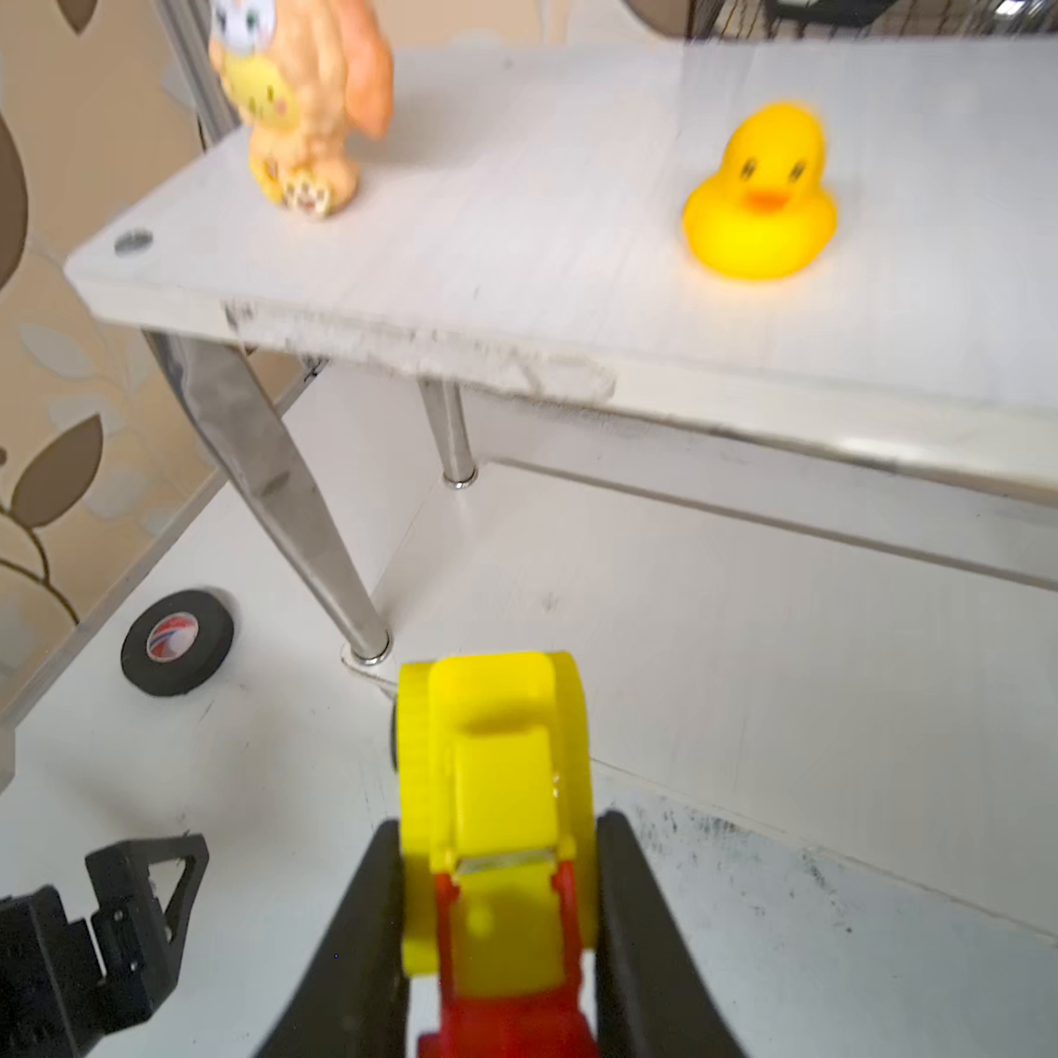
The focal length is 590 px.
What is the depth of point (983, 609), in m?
0.38
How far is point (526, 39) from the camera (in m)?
0.45
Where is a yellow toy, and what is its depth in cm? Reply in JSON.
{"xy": [763, 214], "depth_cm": 14.0}
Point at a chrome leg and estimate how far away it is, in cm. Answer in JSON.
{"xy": [234, 416], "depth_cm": 25.5}
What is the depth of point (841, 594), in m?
0.40
